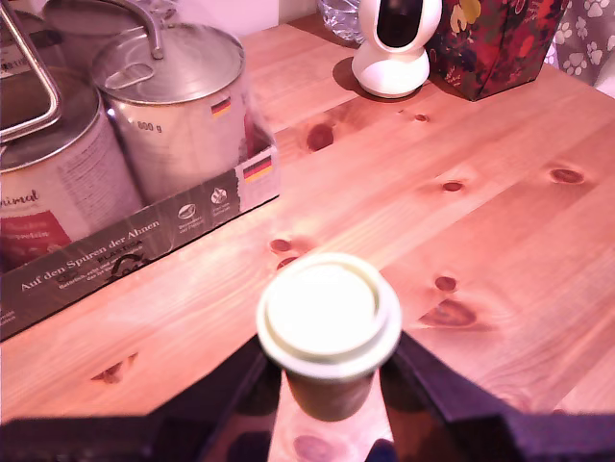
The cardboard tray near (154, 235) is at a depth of 30.7cm.
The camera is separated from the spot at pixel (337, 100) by 45.5cm.
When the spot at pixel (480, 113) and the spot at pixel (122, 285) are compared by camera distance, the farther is the spot at pixel (480, 113).
